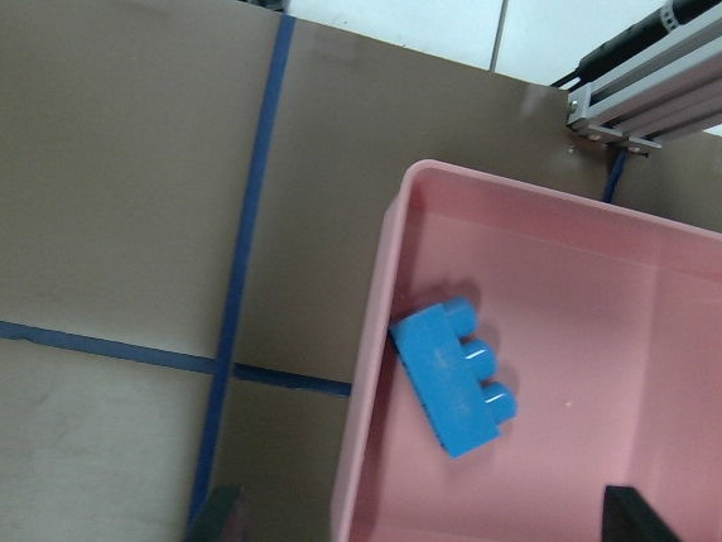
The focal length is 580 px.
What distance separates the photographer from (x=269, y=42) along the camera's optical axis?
391 mm

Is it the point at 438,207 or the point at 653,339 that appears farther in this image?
the point at 653,339

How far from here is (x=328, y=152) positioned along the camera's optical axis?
39.8 cm

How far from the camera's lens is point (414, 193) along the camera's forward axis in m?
0.365

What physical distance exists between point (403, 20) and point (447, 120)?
0.314ft

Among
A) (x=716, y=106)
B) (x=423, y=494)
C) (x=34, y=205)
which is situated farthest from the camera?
(x=423, y=494)

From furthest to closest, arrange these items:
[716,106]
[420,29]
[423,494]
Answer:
[420,29], [423,494], [716,106]

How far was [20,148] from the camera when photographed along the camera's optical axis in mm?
378

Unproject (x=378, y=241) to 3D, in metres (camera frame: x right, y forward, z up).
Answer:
(0.012, 0.404, 0.020)

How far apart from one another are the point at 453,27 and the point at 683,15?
184 millimetres

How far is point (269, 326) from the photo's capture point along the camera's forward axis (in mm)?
398

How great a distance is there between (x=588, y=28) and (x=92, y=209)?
0.386m

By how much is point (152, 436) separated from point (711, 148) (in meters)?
0.451

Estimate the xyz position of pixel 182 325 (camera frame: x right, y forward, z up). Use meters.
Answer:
(-0.118, 0.392, -0.036)

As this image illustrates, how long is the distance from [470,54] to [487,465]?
1.006 feet

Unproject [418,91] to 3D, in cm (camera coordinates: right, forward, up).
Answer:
(4.0, 40.2, 12.3)

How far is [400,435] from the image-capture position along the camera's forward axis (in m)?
0.406

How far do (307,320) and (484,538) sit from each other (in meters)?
0.202

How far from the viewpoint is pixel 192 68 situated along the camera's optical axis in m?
0.387

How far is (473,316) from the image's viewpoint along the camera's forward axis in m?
0.390

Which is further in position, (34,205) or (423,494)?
(423,494)

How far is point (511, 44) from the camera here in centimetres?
44.6
